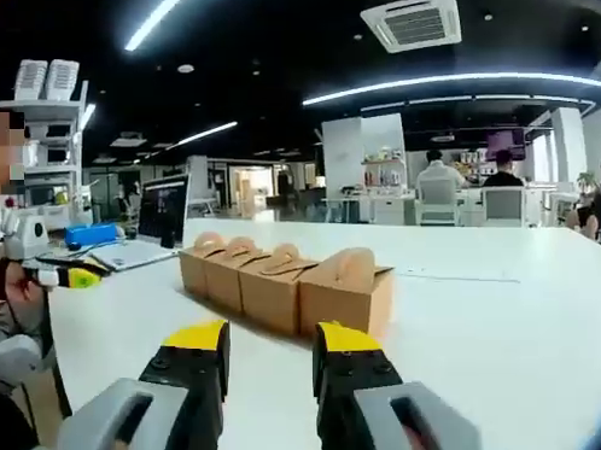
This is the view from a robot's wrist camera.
What margin of depth does the surface at (459, 135) have over the surface at (359, 275) in millimetres? Just the number. -> 4367
Tell me how far into the scene the surface at (477, 304) sits, measured from the camera. Answer in millimetres. Just the number. -> 334
I need the actual distance from the surface at (171, 147) to the surface at (459, 135), not the on-screen one. Answer in millimetres. Just the number. -> 6519
Tell me the distance from the viewpoint to the surface at (448, 31). Answer in millimetres. Just the number. -> 1613
What is the distance between the camera and the surface at (369, 240) in millimetres? Just the number. -> 866
Which has the larger depth value, the surface at (171, 147) or the surface at (233, 404)? -> surface at (171, 147)
